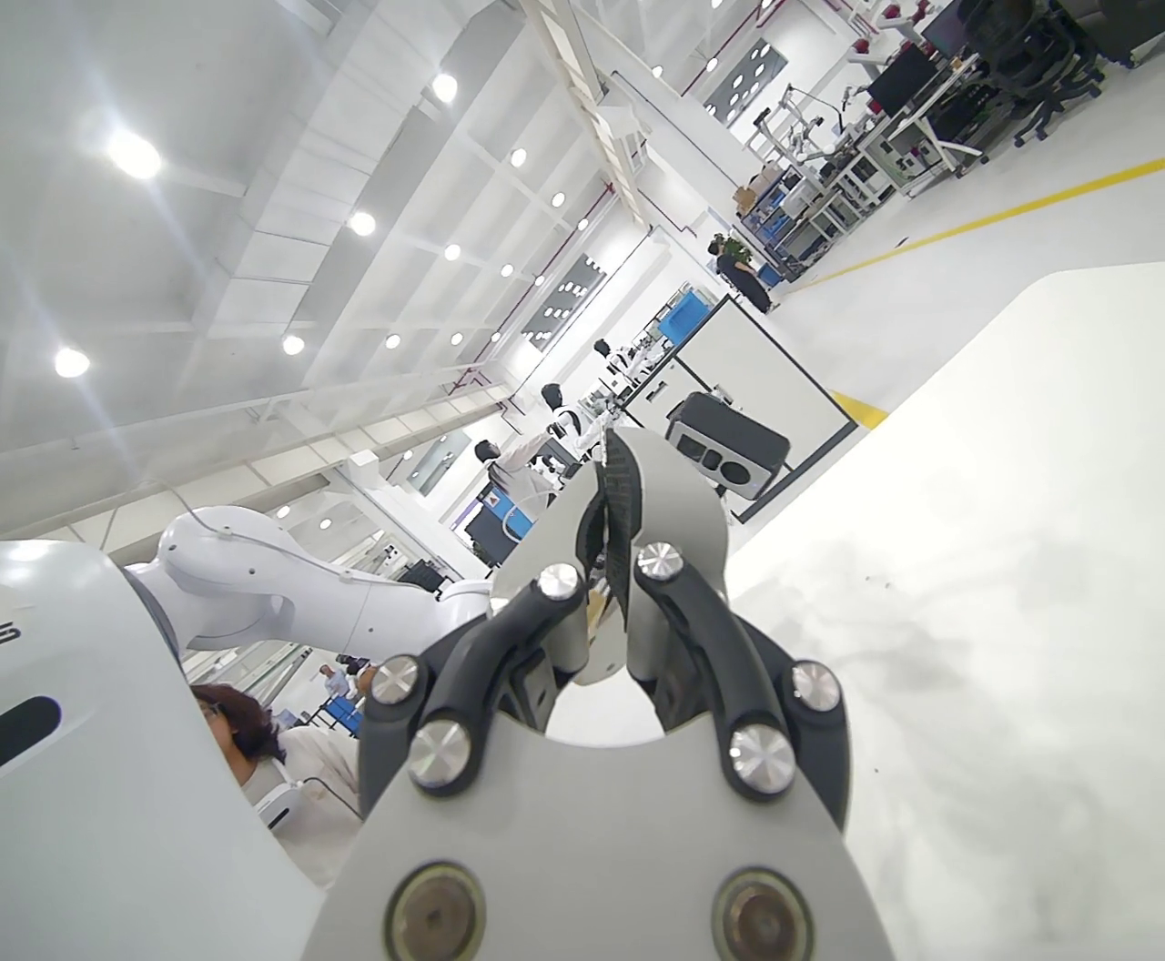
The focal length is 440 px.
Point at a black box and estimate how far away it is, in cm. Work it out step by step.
Position in the image: (729, 444)
Opposite edges: (667, 415), (775, 479)
Apparent span = √((775 − 667)² + (479 − 415)²) = 126 px
Physical span ≈ 6.8 cm
Depth = focal length × physical span ÷ apparent span = 440 × 6.8 ÷ 126 = 23.7 cm
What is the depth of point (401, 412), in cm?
576.9
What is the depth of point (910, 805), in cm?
21.5
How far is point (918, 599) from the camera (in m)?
0.310
